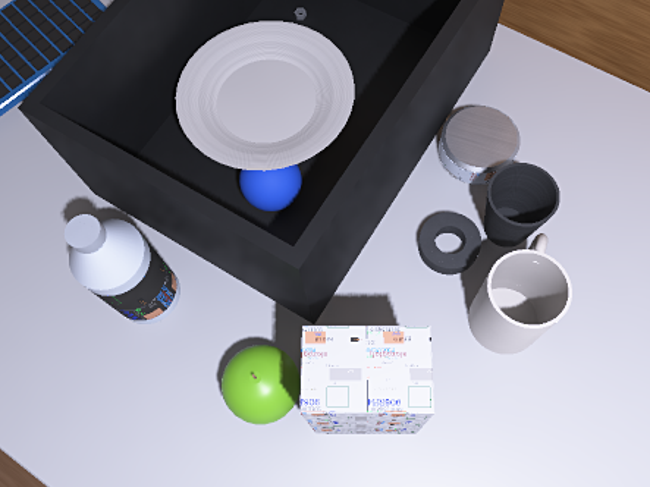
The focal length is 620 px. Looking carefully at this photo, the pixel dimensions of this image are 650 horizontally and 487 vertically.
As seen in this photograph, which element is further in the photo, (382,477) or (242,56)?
(242,56)

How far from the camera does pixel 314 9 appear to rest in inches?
31.33

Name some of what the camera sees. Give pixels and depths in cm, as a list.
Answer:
- plate (264, 96): 68.0 cm
- bottle (121, 269): 53.9 cm
- cup (518, 203): 66.3 cm

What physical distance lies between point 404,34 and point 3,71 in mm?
494

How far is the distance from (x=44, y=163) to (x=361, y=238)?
1.283 ft

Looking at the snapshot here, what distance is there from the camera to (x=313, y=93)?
2.227 feet

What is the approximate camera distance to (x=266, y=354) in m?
0.570

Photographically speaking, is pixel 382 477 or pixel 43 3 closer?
pixel 382 477

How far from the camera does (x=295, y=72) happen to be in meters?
0.691

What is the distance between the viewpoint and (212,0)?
713mm

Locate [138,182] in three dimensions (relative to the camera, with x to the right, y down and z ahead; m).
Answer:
(-0.162, -0.053, 0.541)

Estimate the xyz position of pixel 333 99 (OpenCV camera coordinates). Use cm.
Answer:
(1.0, -15.3, 66.5)

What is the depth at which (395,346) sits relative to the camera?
459mm

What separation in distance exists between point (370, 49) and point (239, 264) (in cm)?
34.0

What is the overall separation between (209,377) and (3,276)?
262 millimetres

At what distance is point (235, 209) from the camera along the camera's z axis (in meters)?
0.695

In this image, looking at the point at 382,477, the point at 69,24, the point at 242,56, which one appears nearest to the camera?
the point at 382,477

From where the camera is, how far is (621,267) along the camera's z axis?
2.124ft
